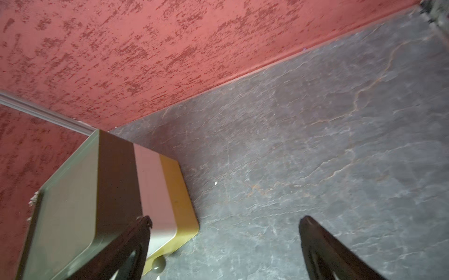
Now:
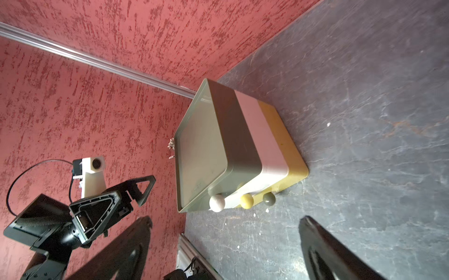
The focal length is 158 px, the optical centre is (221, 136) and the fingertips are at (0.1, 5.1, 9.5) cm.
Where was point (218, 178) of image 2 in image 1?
[82, 254]
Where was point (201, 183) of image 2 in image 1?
[58, 264]
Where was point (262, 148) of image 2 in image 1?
[150, 209]
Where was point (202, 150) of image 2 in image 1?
[72, 214]
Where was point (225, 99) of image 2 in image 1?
[116, 156]
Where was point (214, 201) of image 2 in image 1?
out of view
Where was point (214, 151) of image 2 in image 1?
[85, 215]
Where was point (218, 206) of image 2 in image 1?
out of view
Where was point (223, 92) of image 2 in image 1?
[118, 146]
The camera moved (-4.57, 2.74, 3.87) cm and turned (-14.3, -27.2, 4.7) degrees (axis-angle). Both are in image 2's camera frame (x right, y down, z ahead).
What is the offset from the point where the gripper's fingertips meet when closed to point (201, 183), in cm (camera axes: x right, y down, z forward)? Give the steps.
In image 1: (58, 264)
Lens distortion: small, but non-square pixels can throw off triangulation
Depth by eye ≈ 28.8 cm
Right of the camera ≈ -3.6 cm
Down from the camera ≈ 8.0 cm
Offset = (right, down, depth) − fingertips = (-3.6, 8.0, 28.8) − (0.1, 5.1, 9.5) = (-3.7, 2.9, 19.3) cm
Between the fingers? no
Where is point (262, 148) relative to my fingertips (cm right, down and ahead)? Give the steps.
In image 1: (150, 209)
Lens distortion: small
With the camera's turn undone = (150, 209) rotated by (14.3, 27.2, -4.7) degrees = (235, 163)
Parallax in x = 235 − 262 = -27 px
Pixels from centre = 235 − 221 = 14 px
Depth = (focal length × move right − pixels from centre × move ahead) / parallax = (158 × (-4.57) − 14 × 3.87) / (-27) = (-722.06 − 54.18) / (-27) = -776.24 / (-27) = 28.7 cm
Right of the camera ≈ 7.4 cm
Down from the camera ≈ 2.0 cm
Offset = (right, down, depth) − fingertips = (7.4, 2.0, 28.7) − (0.1, 5.1, 9.5) = (7.3, -3.1, 19.2) cm
Between the fingers? no
